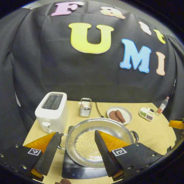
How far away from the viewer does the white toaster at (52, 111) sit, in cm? 31.8 cm
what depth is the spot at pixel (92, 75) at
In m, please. 0.627 m
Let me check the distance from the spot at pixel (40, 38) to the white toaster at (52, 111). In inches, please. 23.7 in
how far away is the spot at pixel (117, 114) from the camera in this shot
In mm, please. 576 mm
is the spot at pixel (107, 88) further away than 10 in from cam yep
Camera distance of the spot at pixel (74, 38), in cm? 45.5 cm
